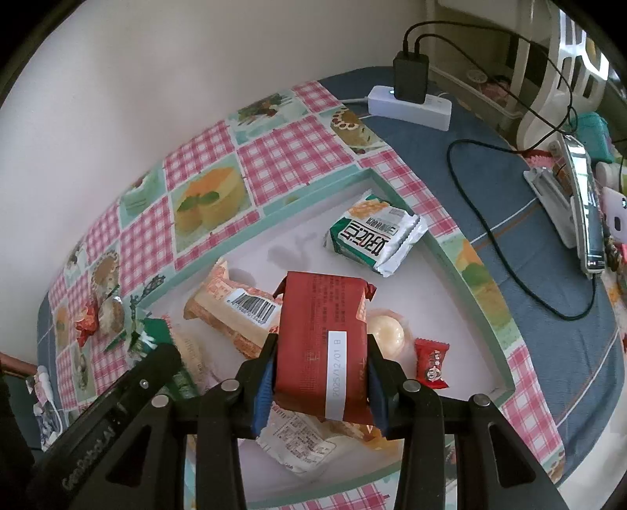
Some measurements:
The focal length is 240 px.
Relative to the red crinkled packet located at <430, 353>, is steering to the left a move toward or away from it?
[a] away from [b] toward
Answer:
a
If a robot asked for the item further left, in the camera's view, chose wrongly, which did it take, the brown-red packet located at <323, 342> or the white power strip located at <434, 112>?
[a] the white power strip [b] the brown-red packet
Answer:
a
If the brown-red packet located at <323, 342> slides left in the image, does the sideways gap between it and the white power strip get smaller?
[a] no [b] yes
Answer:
a
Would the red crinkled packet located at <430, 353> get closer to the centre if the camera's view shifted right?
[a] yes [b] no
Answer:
a
